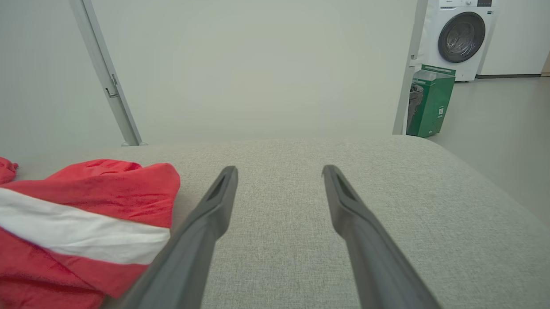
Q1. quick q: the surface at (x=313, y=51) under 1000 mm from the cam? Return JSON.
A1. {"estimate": true}

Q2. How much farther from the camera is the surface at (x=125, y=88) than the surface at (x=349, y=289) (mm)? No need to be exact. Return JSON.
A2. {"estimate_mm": 525}

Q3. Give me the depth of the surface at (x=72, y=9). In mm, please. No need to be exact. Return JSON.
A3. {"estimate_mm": 597}

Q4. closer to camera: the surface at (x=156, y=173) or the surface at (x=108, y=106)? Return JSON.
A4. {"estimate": "surface at (x=156, y=173)"}

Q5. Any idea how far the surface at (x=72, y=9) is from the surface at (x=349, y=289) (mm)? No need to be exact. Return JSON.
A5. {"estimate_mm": 944}

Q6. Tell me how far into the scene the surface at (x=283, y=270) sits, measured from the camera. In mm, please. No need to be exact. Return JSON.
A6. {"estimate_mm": 203}

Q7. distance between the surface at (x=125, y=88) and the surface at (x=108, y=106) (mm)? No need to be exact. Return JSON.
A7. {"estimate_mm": 98}

